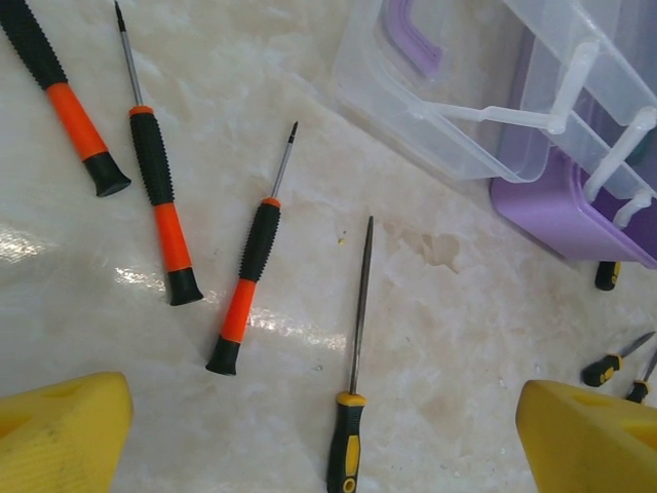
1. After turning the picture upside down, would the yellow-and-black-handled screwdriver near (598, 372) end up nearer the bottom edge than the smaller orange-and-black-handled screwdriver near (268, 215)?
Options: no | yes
no
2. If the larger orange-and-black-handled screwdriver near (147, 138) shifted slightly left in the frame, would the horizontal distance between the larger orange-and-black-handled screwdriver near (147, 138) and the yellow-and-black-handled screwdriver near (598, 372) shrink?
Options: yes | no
no
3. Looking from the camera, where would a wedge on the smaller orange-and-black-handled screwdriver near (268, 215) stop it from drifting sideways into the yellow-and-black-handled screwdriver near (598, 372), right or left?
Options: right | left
right
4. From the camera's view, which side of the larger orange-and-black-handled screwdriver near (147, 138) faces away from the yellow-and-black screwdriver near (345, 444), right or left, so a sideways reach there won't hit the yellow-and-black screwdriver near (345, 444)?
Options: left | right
left
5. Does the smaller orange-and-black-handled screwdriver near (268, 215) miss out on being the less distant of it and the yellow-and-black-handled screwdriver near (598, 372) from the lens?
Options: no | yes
no
